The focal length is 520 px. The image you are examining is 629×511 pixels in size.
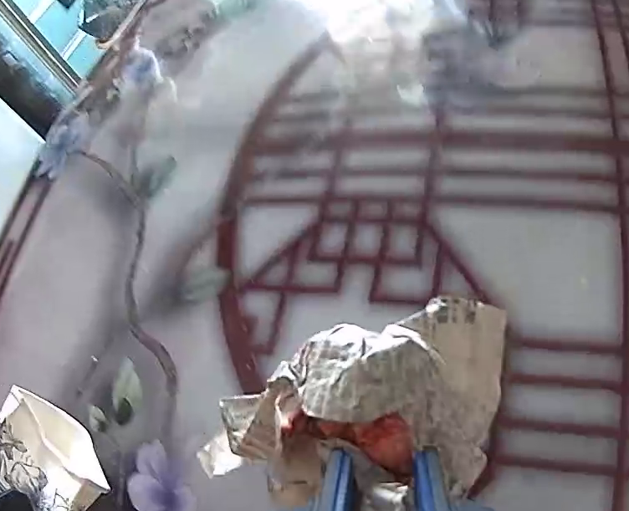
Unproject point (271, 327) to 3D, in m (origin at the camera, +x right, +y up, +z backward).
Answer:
(-0.019, -0.031, -0.223)

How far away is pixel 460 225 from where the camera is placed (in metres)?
0.21

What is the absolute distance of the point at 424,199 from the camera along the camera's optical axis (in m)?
0.23

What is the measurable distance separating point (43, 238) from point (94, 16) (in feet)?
5.56

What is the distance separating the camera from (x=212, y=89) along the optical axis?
1.104ft

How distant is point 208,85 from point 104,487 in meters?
0.26

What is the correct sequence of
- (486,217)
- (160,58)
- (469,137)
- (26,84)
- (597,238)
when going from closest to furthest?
(597,238)
(486,217)
(469,137)
(160,58)
(26,84)

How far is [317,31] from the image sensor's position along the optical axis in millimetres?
330

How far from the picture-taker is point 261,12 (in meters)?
0.37

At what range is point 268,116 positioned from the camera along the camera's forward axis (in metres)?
0.30

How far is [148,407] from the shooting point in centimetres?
22.8

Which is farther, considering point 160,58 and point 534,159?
point 160,58

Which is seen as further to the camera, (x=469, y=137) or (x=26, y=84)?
(x=26, y=84)

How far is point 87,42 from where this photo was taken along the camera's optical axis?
1.92 metres

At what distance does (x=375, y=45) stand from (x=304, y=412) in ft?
0.81

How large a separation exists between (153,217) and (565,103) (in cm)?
23.2

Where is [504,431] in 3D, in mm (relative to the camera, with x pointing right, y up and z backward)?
(67, -62, -166)

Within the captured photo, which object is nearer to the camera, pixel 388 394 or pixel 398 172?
pixel 388 394

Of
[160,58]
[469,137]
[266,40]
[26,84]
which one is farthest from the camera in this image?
[26,84]

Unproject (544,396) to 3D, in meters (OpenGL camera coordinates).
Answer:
(0.083, -0.049, -0.167)

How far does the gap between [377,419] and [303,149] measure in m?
0.18

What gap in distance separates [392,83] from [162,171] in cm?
14.7

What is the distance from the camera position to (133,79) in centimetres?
39.3
